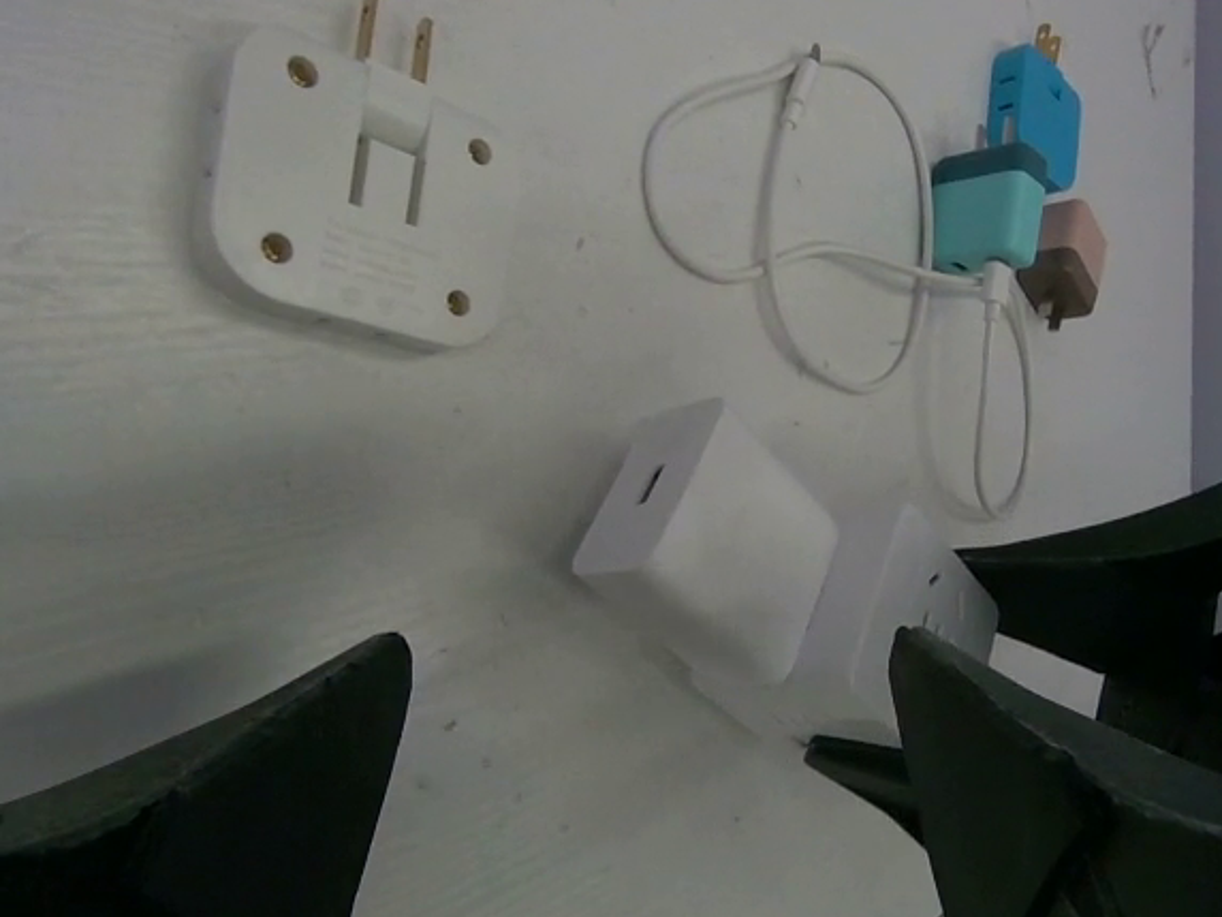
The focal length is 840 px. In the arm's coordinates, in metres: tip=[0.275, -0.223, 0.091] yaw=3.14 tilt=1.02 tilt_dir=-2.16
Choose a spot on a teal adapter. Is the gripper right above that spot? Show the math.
Teal adapter: pixel (985, 189)
Spot straight below the gripper: (439, 587)
Offset right in the picture ≈ 0.221 m
Offset up in the picture ≈ 0.141 m
Picture right, in the arm's axes = (cos(yaw), sin(yaw)) = (cos(3.14), sin(3.14)) = (-1.000, 0.002)
Picture up, in the arm's axes = (-sin(yaw), cos(yaw)) = (-0.002, -1.000)
Move = offset right · picture right + offset up · picture up = 0.221 · (-1.000, 0.002) + 0.141 · (-0.002, -1.000) = (-0.221, -0.141) m
Goal = tip + move = (0.275, -0.223) + (-0.221, -0.141) = (0.054, -0.364) m
Distance to move = √((-0.221)² + (-0.141)²) = 0.262 m
Lined up (within 0.02 m)? 0.262 ≥ 0.02, so no
